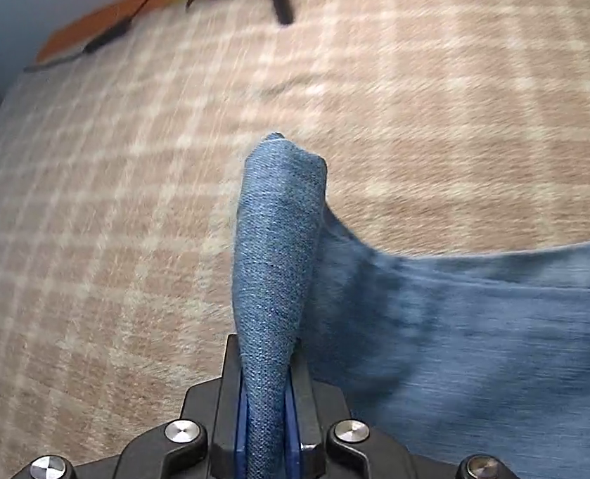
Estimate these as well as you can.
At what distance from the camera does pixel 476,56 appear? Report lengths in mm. 258 mm.
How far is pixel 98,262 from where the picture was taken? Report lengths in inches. 11.5 in.
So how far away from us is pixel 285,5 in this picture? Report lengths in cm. 32.8 cm.
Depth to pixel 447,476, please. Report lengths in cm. 7.0 cm.
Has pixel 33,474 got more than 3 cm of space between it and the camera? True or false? True.
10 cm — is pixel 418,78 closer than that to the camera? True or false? False.
